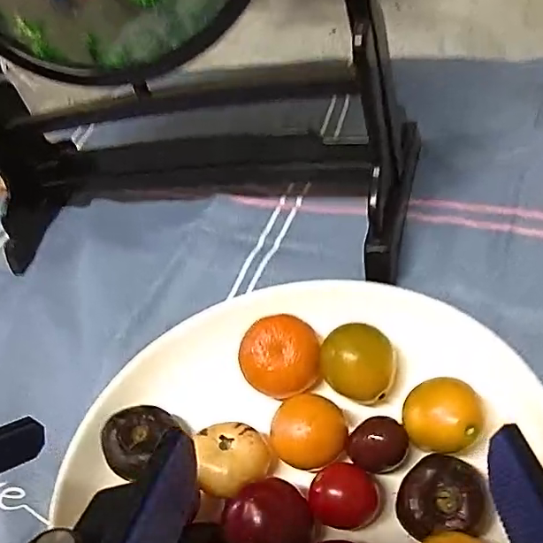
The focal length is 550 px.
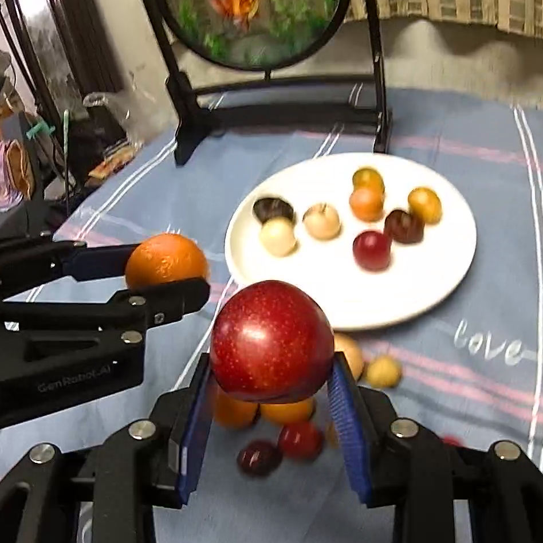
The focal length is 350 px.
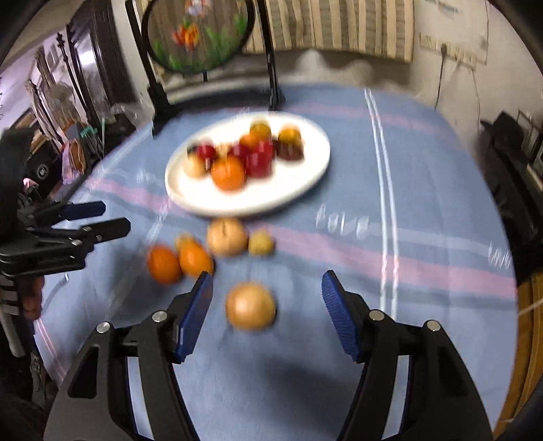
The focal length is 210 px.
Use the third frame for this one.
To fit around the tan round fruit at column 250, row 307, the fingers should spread 5cm.
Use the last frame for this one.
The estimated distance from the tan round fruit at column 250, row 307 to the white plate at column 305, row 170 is 20cm.
